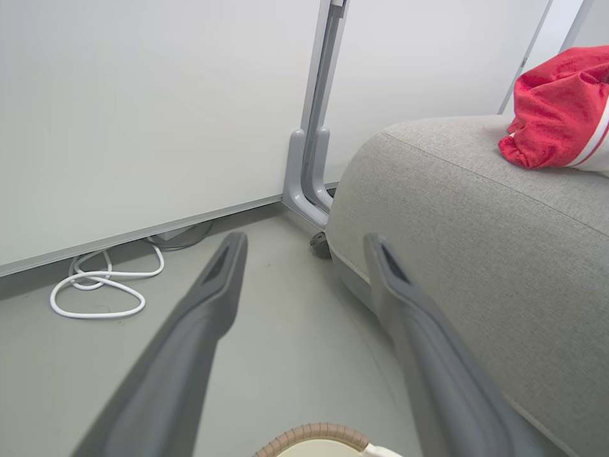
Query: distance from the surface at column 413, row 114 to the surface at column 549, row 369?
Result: 0.82 metres
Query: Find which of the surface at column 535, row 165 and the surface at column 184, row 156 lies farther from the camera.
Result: I'd go with the surface at column 184, row 156.
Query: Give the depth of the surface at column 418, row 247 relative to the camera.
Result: About 0.40 metres from the camera.
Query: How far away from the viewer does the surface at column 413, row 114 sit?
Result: Looks like 0.94 metres.
